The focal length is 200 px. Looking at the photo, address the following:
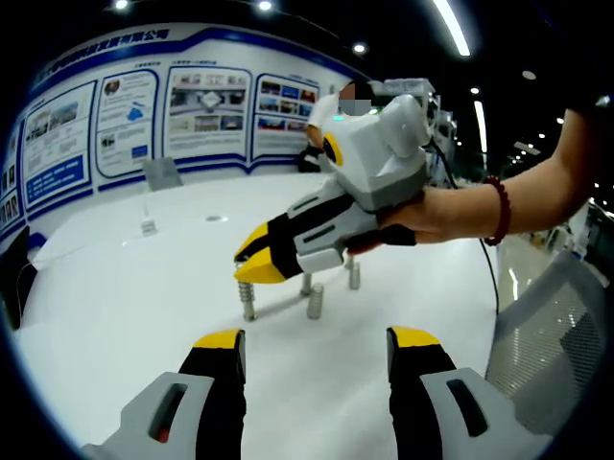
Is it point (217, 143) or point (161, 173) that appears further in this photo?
point (217, 143)

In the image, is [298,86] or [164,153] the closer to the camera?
[164,153]

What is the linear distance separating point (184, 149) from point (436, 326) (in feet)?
7.42

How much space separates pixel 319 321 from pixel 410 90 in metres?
2.62

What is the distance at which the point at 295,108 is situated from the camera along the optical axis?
7.441 ft

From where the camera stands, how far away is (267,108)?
2034 mm

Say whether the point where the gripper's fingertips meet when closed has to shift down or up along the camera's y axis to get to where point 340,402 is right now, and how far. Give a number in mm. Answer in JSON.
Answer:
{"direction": "down", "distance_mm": 83}

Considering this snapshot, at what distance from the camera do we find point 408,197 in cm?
13.8

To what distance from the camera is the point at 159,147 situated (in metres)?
1.44

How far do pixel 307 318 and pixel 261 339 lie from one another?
60 mm

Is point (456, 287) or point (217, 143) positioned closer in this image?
point (456, 287)

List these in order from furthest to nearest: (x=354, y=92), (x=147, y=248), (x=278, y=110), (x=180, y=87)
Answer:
(x=278, y=110) > (x=180, y=87) > (x=354, y=92) > (x=147, y=248)

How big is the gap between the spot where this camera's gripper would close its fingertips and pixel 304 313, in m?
0.12

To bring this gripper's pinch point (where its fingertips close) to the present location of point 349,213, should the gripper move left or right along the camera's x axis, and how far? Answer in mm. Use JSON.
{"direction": "right", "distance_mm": 25}

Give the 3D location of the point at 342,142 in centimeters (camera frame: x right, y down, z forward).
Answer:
(1.9, -6.0, 12.1)

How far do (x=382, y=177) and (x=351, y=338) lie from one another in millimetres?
166

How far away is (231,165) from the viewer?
2080 millimetres

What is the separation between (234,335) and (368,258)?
30.6cm

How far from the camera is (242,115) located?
188.6cm

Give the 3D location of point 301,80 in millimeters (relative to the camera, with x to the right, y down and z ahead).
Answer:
(-134, -2051, 2121)

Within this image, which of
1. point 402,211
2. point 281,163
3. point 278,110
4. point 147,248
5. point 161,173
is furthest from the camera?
point 281,163

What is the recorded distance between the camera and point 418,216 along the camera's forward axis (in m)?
0.14

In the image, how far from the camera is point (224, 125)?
1813 millimetres

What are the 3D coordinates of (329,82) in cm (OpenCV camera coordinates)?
(26.2, -225.9, 239.9)

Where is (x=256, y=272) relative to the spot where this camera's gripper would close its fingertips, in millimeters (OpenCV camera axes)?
(-49, -28, 45)

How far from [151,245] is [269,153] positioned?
2261 mm

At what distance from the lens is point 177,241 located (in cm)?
35.5
